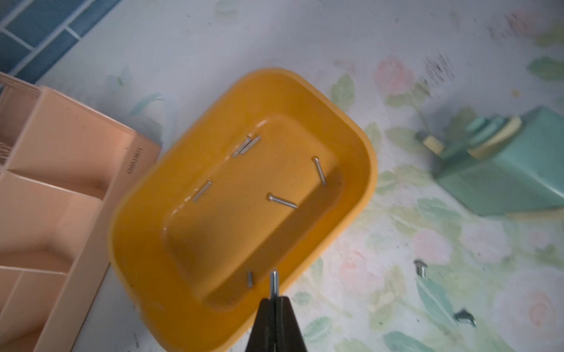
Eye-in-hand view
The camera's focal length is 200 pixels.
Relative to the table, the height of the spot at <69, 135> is 6.0 cm.
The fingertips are 13.2 cm off the table.
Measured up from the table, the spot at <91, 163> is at 2.8 cm.
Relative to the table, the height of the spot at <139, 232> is 3.4 cm.
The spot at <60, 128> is 7.0 cm above the table.
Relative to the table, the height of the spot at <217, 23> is 0.0 cm.
